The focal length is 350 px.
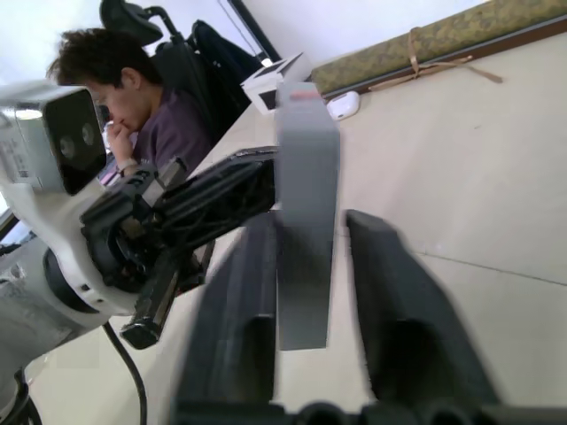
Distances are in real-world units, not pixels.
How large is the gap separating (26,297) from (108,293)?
5.3 cm

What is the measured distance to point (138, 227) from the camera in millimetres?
148

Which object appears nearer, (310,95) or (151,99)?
(310,95)

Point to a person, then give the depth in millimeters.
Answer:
[134,106], 898 millimeters

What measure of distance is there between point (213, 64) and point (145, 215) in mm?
957

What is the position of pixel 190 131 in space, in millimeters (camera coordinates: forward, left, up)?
(917, 254, 212)

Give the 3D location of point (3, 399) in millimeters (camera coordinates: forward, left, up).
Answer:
(188, 155, -102)

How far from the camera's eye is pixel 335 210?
88 millimetres

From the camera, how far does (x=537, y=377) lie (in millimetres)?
193

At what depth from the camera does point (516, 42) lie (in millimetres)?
393

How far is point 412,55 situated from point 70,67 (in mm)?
809

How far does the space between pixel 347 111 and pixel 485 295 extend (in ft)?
1.144

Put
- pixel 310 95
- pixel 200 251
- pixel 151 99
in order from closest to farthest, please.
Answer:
pixel 310 95
pixel 200 251
pixel 151 99

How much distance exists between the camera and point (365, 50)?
518 millimetres

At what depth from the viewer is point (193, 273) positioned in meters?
0.162

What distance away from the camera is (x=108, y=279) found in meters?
0.148

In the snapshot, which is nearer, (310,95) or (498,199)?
(310,95)

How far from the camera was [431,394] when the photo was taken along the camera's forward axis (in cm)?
6.3
